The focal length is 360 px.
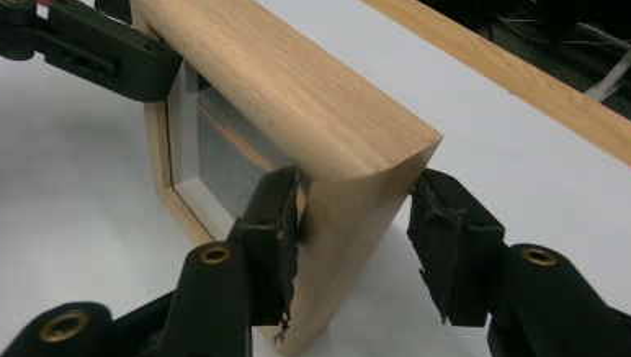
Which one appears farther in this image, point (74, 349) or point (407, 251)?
point (407, 251)

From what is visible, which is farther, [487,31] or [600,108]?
[487,31]

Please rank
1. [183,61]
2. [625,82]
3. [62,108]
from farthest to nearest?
[625,82]
[62,108]
[183,61]

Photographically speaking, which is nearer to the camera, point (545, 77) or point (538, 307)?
point (538, 307)

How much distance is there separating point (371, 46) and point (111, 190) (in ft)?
0.802

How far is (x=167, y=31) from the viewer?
10.1cm

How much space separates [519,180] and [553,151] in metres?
0.049

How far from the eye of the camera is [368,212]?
7.9 centimetres

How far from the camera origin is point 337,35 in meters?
0.334

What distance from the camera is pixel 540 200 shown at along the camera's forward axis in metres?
0.232

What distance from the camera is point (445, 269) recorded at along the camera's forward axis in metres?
0.079

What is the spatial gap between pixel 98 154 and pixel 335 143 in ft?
0.677

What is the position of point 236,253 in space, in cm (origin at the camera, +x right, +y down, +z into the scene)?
(-1.5, 1.4, 6.8)

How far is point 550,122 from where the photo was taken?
0.927 ft

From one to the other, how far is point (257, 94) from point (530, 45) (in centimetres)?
185.0

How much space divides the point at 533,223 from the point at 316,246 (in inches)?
7.40

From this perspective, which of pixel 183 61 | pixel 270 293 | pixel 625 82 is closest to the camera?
pixel 270 293

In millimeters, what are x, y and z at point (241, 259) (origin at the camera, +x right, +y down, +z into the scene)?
(-14, 15, 66)

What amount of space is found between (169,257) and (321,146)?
0.477 ft

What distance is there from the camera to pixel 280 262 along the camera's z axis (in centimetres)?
7.2

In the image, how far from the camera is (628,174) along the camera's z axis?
0.254 meters

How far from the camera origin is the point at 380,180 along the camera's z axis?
0.238ft

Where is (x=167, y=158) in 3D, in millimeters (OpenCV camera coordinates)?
(-73, -10, 175)
